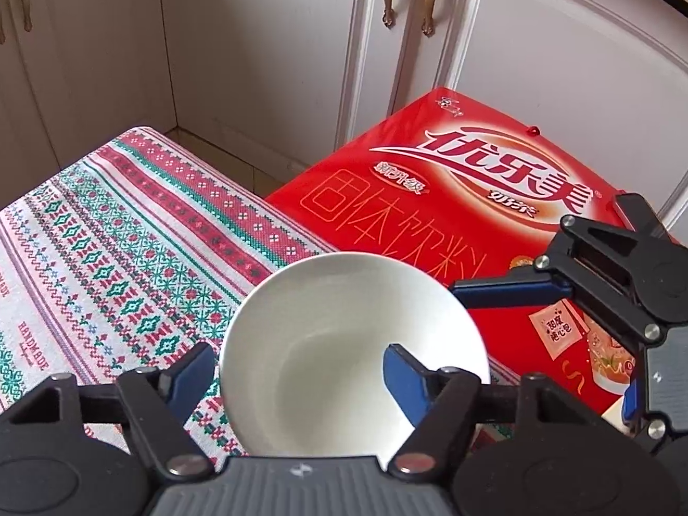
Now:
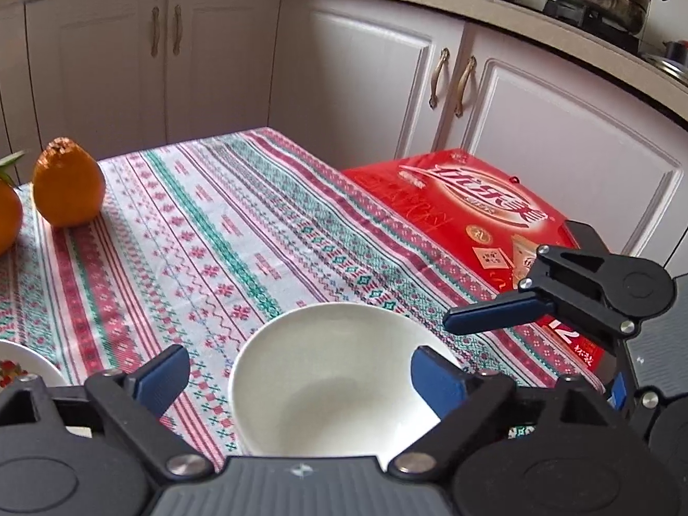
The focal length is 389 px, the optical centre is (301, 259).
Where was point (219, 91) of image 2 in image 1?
[99, 56]
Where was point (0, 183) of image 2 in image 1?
out of view
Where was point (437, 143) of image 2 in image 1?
[400, 76]
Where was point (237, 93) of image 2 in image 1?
[122, 52]
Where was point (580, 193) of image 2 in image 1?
[611, 138]
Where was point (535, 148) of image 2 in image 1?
[548, 76]
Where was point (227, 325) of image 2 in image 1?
out of view
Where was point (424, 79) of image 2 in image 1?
out of view
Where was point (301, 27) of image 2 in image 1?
out of view
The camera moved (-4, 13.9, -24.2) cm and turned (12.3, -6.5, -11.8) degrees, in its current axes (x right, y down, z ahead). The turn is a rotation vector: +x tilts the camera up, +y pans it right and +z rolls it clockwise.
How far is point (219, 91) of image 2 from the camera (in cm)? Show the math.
In image 1: (99, 56)
Lens distortion: too large to triangulate
Estimated depth ≈ 111.2 cm
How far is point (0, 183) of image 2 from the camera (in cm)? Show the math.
In image 1: out of view, so can't triangulate
Estimated depth ≈ 29.4 cm
